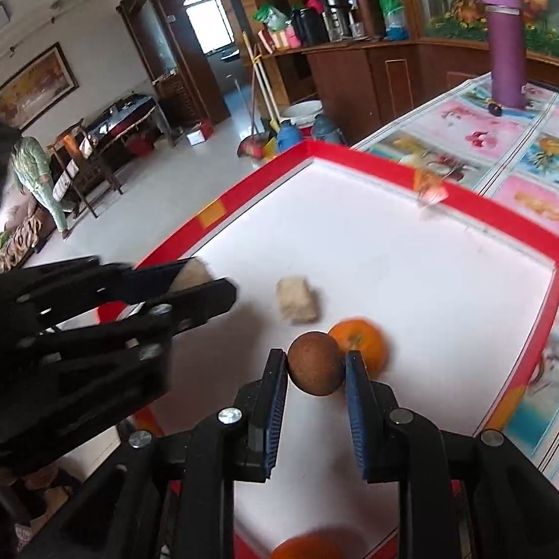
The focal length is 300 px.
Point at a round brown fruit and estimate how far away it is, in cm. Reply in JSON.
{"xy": [314, 356], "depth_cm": 11.2}
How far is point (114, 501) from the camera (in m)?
0.047
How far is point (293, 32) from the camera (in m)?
1.233
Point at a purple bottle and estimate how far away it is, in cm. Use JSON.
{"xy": [506, 92], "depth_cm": 33.3}
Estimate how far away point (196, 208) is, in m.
1.848
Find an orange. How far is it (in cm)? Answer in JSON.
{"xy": [356, 334], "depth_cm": 14.3}
